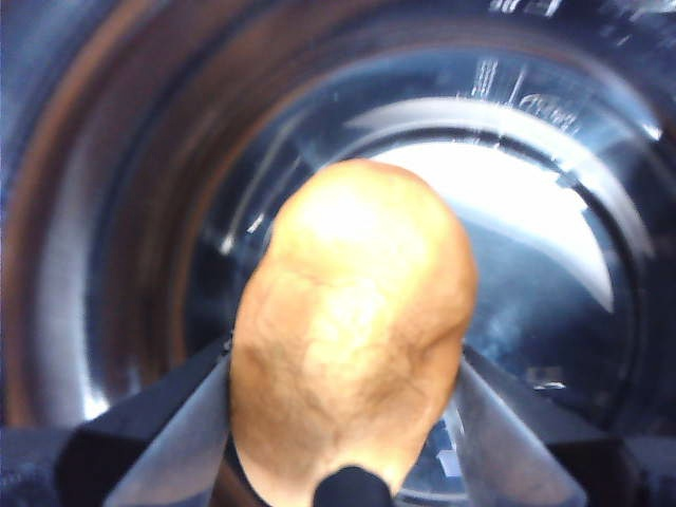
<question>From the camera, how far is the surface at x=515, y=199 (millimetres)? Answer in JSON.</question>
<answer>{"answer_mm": 176}</answer>
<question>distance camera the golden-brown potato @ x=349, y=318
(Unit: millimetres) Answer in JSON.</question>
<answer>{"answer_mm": 83}</answer>
